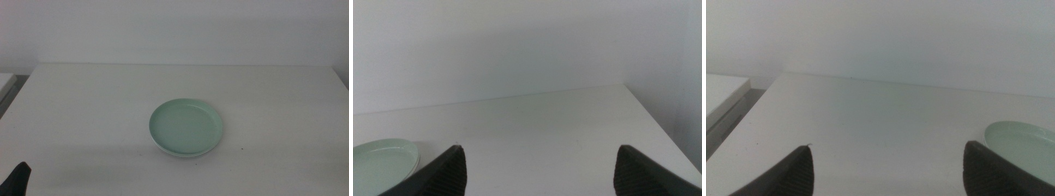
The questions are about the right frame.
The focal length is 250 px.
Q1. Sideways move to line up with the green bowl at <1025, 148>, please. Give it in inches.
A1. right: 10.1 inches

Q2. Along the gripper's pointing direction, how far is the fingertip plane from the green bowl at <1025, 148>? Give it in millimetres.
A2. 277 millimetres

